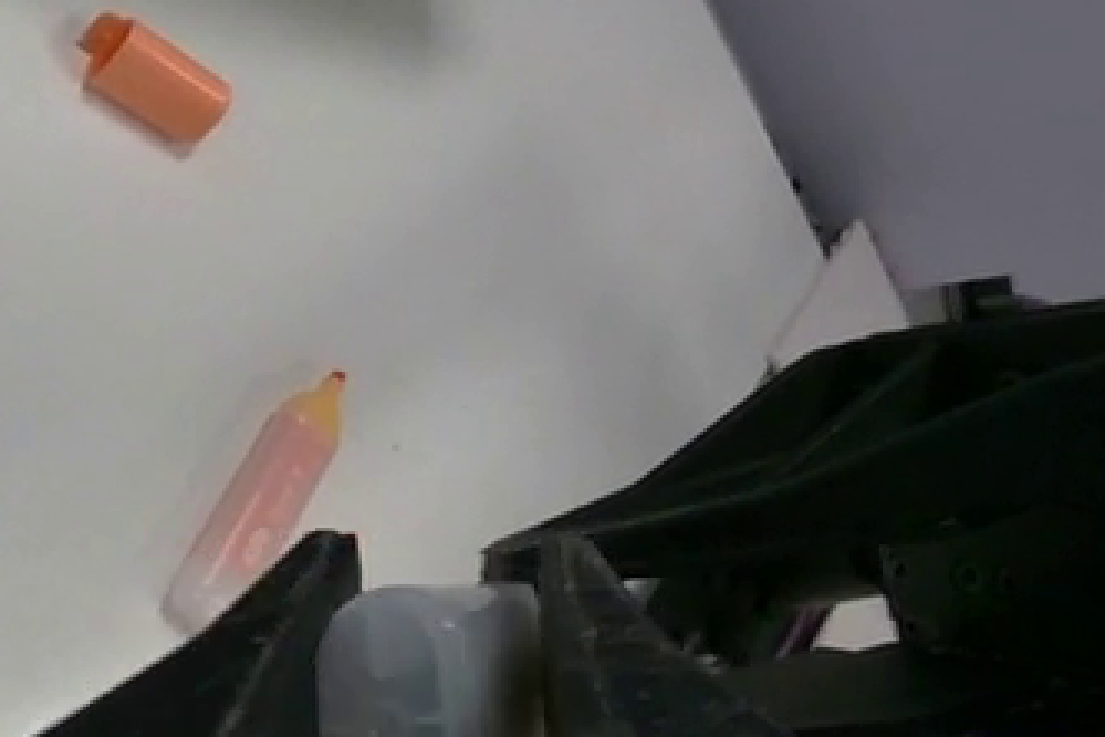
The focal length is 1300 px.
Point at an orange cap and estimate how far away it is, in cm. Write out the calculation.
Position in the image: (144, 74)
Opposite edges: (85, 38), (217, 120)
Span in pixels = √((217 − 85)² + (120 − 38)²) = 155 px
Real span ≈ 4.5 cm
Distance from the camera = focal length × real span ÷ span in pixels = 1300 × 4.5 ÷ 155 = 37.7 cm
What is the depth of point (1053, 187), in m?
0.758
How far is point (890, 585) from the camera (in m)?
0.223
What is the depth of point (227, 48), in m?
0.434
